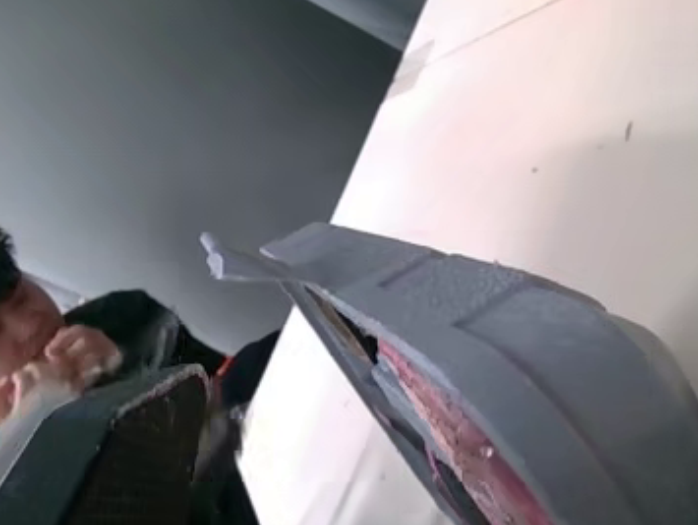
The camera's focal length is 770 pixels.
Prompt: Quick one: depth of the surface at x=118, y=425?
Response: 7.2 cm.

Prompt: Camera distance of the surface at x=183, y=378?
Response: I'd say 9.2 cm.

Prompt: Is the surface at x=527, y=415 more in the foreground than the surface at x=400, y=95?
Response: Yes

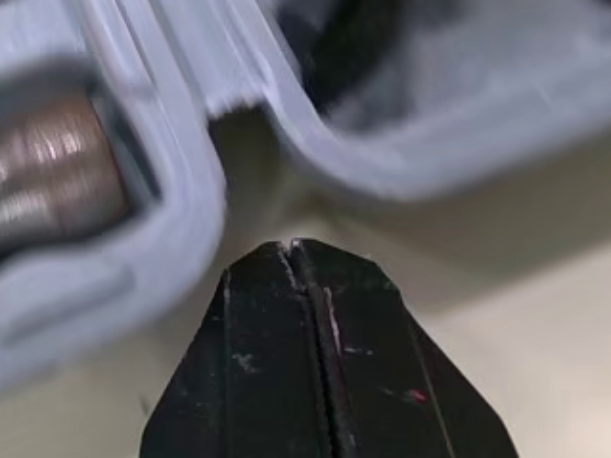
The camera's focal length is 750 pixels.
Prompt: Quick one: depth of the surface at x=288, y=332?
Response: 7.5 cm.

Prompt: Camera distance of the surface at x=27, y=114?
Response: I'd say 9.0 cm.

